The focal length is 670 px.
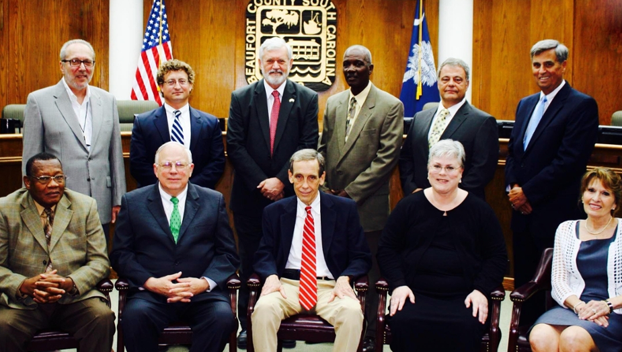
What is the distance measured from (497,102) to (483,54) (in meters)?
0.60

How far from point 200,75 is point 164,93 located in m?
4.48

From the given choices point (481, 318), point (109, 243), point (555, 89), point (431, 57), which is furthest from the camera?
point (431, 57)

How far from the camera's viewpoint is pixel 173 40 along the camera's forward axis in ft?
26.9

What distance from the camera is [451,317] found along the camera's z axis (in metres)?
3.09

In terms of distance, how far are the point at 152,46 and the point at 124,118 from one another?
1.35 meters

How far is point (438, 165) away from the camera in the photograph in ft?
10.5

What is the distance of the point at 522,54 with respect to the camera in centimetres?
798

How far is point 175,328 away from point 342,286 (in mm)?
817

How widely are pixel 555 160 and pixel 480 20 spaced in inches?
194

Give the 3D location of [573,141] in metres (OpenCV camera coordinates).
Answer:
(1.37, -0.18, 3.51)

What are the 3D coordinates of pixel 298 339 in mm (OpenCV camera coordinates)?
(-58, 777, 3191)

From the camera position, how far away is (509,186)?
378 cm

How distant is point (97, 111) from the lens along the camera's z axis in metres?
3.78

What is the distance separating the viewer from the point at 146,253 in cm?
330

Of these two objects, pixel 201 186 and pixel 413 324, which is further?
pixel 201 186

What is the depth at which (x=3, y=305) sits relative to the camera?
309cm

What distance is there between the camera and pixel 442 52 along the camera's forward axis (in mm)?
7917

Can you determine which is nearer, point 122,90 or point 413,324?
point 413,324

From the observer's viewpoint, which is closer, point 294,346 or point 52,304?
point 52,304

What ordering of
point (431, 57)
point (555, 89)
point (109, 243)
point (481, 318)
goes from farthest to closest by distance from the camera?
point (431, 57), point (109, 243), point (555, 89), point (481, 318)

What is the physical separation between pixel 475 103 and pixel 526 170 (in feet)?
15.3

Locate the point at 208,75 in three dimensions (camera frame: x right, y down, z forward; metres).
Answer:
(-1.27, -1.24, 8.29)
